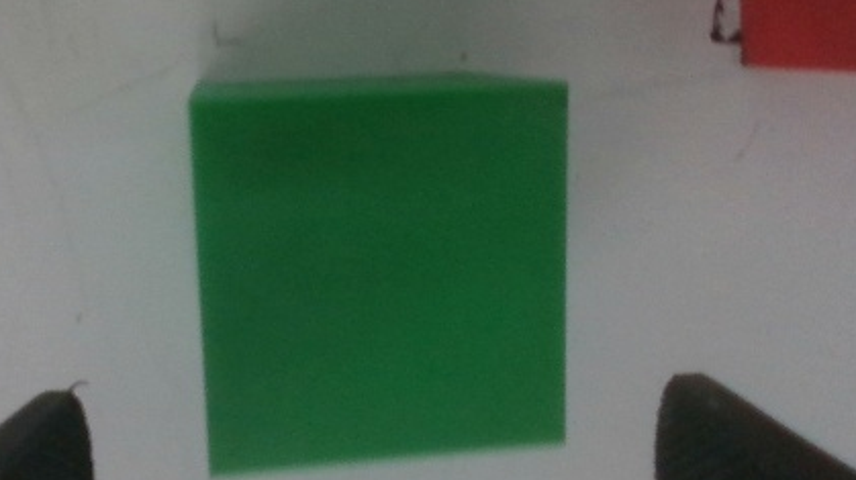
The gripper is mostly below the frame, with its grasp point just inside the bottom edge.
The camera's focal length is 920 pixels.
sideways offset of the green cube at column 383, row 268 from fingertips (cm; count right as positive)	0.2
the green cube at column 383, row 268 along-axis distance ahead of gripper (cm)	2.0
